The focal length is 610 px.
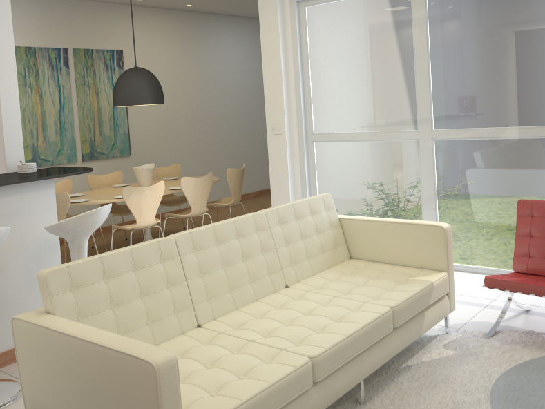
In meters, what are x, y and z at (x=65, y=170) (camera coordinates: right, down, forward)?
(-1.54, -0.25, 4.48)

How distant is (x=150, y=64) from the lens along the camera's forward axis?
8865mm

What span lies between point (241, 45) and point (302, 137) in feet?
15.2

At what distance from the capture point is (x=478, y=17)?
5133mm

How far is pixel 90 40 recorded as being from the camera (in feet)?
26.3

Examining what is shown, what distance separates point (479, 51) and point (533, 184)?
119 centimetres

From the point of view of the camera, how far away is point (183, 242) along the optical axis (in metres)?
3.34

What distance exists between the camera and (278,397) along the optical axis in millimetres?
2644

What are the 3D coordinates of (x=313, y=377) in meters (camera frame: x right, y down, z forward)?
(0.18, 0.78, 2.88)

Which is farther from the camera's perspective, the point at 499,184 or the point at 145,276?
the point at 499,184

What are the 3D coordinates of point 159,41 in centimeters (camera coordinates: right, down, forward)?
(-170, -246, 898)

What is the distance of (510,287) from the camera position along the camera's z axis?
3925mm

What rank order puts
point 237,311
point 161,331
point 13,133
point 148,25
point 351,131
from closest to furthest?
point 161,331, point 237,311, point 13,133, point 351,131, point 148,25

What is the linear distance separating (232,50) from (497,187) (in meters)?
6.12

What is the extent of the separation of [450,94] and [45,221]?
3532 mm

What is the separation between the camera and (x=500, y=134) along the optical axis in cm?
519

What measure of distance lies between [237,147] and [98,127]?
2.92 m

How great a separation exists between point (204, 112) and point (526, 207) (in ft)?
20.8

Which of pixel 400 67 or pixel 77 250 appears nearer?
pixel 77 250

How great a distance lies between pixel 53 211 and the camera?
4.28m

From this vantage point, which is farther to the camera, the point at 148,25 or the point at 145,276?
the point at 148,25

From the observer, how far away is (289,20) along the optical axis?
6.21 m

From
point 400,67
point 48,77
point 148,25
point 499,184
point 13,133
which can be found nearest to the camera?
point 13,133
